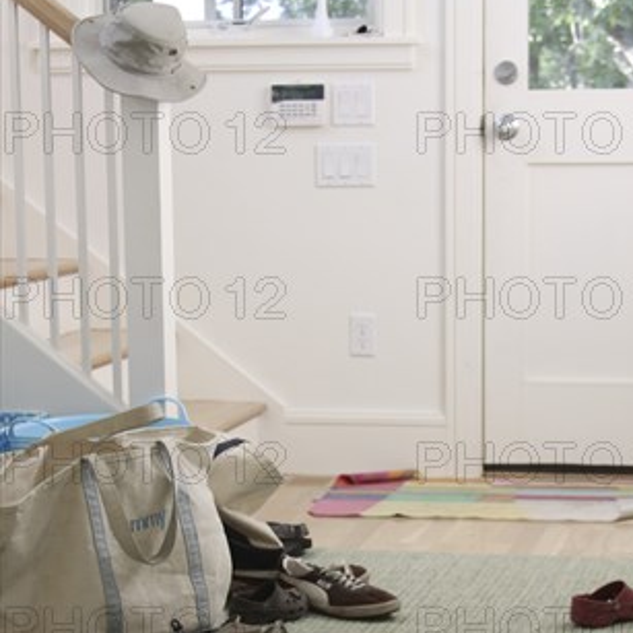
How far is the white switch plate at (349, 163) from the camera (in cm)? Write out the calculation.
Opposite edges: (315, 165), (376, 165)
Real span parallel to the image plane ~ 16.7 cm
Apparent span = 376 - 315 = 61 px
Focal length ~ 1750 px
Distance from the camera = focal length * real span / apparent span = 1750 * 16.7 / 61 = 479.1 cm
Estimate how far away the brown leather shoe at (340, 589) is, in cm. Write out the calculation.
Opposite edges: (287, 583), (397, 598)
Real span parallel to the image plane ~ 21.1 cm
Apparent span = sqrt((397 - 287)**2 + (598 - 583)**2) = 111 px
Distance from the camera = focal length * real span / apparent span = 1750 * 21.1 / 111 = 332.7 cm
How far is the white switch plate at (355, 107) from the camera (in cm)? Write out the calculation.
Opposite edges: (353, 82), (353, 127)
Real span parallel to the image plane ~ 12.3 cm
Apparent span = 127 - 82 = 45 px
Distance from the camera = focal length * real span / apparent span = 1750 * 12.3 / 45 = 478.3 cm
